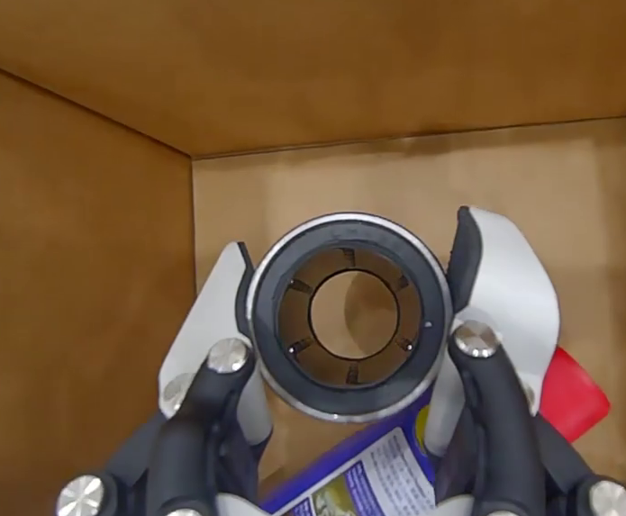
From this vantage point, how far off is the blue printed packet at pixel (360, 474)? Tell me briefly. Around 17.1 centimeters.
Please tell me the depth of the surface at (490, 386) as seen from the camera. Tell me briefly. Roughly 7.8 centimeters from the viewpoint.
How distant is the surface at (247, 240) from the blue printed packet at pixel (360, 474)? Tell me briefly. My estimate is 12.1 centimeters.
